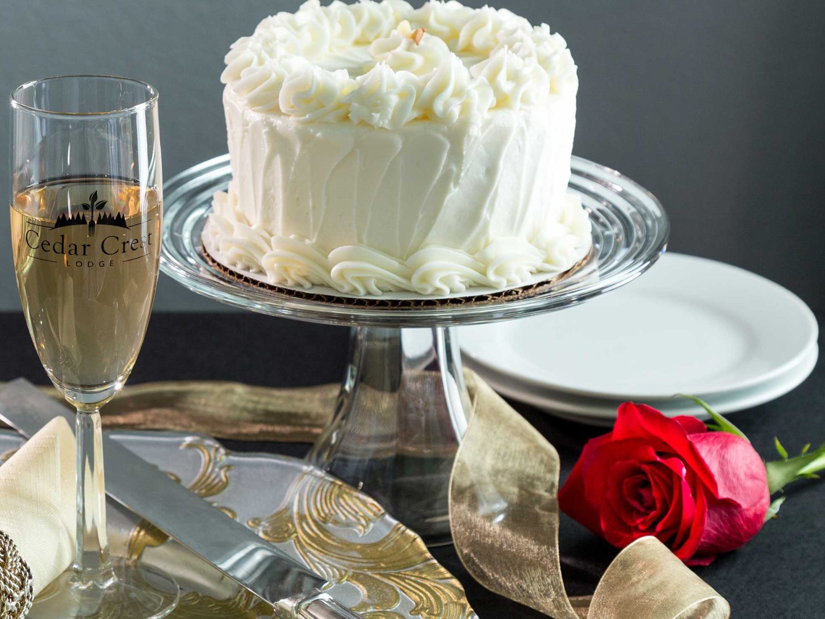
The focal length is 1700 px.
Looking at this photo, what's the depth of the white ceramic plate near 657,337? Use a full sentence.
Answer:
The z-distance from the camera to the white ceramic plate near 657,337 is 35.6 in.
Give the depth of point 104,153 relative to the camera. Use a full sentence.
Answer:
The camera is separated from point 104,153 by 24.7 in.
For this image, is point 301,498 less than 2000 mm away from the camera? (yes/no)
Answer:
yes
